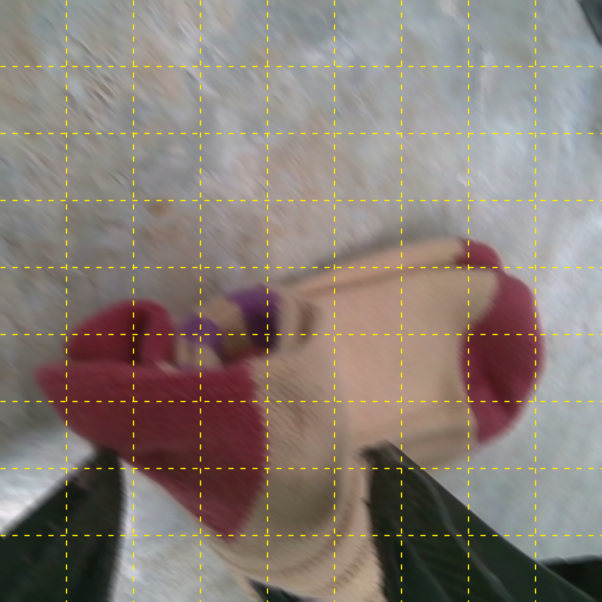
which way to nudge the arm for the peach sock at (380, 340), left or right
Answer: right
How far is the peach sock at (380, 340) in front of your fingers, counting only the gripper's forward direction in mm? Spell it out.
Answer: sixty-six millimetres
